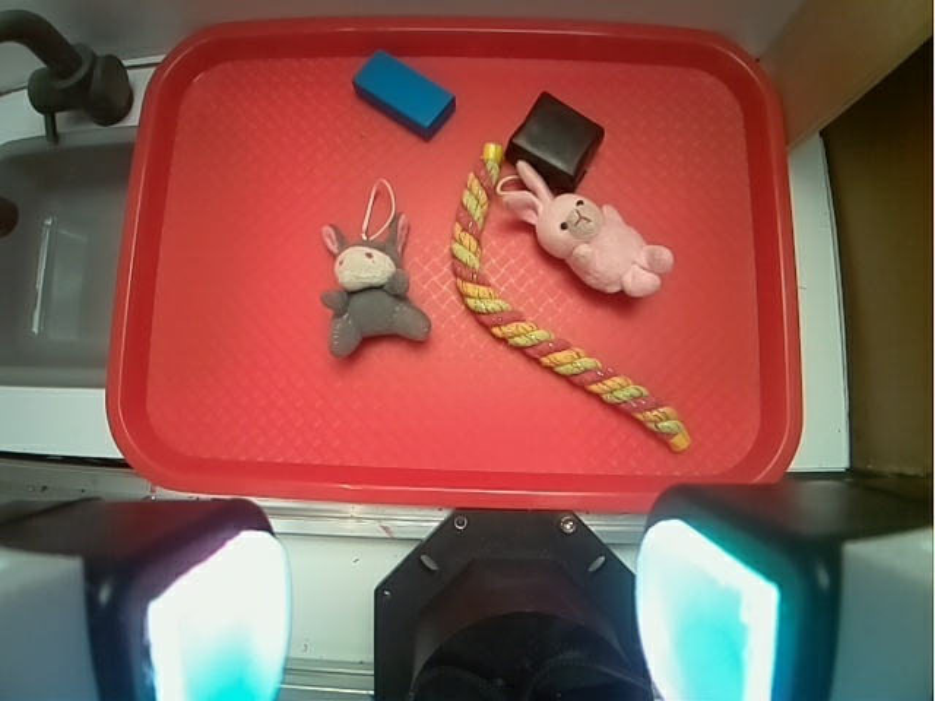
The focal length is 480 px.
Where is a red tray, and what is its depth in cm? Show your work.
Pixel: (161, 219)
Endpoints: (121, 253), (793, 272)
Apparent span = √((793 - 121)² + (272 - 253)²) = 672 px
Real span ≈ 40.6 cm
Distance from the camera = focal length × real span / apparent span = 480 × 40.6 / 672 = 29.0 cm
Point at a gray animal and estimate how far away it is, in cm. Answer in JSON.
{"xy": [371, 288], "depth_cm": 26.2}
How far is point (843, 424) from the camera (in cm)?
28.0
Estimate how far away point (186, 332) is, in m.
0.294
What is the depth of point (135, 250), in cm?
28.6
